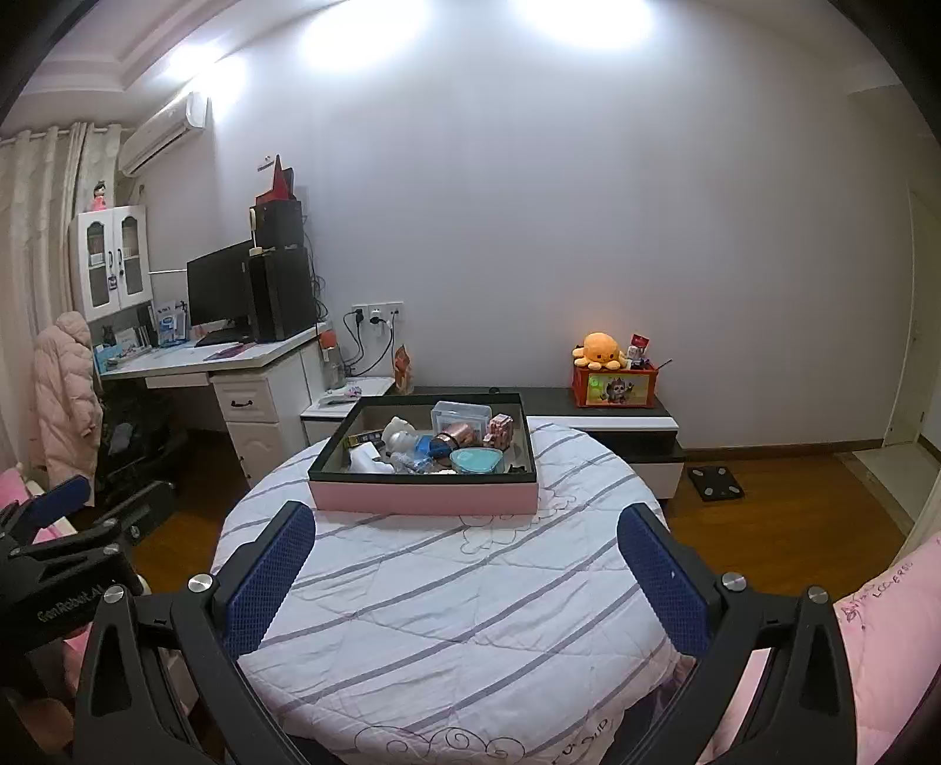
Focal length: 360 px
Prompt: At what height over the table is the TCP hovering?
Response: about 206 mm

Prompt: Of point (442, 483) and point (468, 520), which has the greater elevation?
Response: point (442, 483)

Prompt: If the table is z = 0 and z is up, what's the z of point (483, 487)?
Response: about 39 mm

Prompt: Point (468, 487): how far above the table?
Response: about 40 mm

